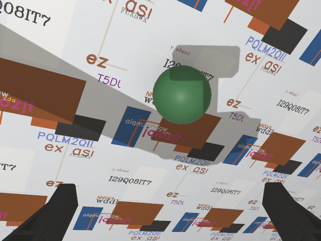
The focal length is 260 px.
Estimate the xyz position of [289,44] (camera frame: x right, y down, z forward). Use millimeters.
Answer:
(141, -83, 288)

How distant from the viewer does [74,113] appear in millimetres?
269

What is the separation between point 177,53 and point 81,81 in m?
0.097

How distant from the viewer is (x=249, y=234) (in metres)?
0.545

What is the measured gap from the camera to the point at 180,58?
0.863 feet

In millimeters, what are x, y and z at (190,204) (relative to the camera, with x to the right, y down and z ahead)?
(48, 135, 422)

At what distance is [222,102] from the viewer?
1.022 ft

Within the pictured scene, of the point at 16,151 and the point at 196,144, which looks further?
the point at 196,144

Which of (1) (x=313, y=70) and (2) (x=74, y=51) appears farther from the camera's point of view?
(1) (x=313, y=70)

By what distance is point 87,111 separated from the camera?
0.272 m

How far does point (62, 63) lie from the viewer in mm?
236

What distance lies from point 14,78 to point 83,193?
175 mm

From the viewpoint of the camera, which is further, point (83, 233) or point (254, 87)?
point (83, 233)

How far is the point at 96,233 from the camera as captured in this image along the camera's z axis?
403 mm

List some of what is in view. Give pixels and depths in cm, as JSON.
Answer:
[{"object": "ball", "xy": [182, 94], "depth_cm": 22.7}]

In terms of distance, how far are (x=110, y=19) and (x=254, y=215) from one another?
0.446 m

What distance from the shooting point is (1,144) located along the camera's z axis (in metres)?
0.268

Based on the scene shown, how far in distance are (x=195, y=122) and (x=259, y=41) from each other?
4.48 inches
